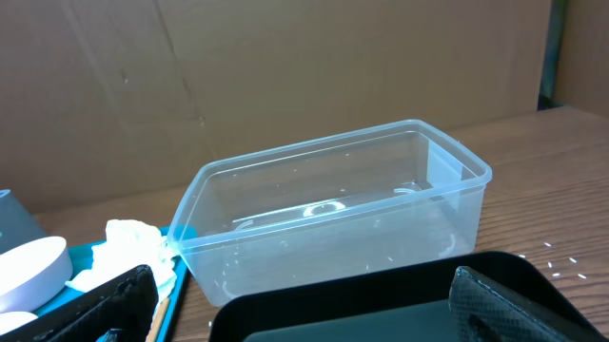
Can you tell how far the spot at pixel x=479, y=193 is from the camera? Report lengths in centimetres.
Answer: 27.9 cm
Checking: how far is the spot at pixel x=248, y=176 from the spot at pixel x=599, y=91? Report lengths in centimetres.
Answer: 62.0 cm
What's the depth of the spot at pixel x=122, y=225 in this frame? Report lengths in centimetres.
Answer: 41.0 cm
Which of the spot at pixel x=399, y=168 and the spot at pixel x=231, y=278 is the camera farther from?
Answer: The spot at pixel x=399, y=168
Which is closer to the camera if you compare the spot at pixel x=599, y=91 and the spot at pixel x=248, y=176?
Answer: The spot at pixel x=248, y=176
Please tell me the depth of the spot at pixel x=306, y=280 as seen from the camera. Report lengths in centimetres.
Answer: 31.4 cm
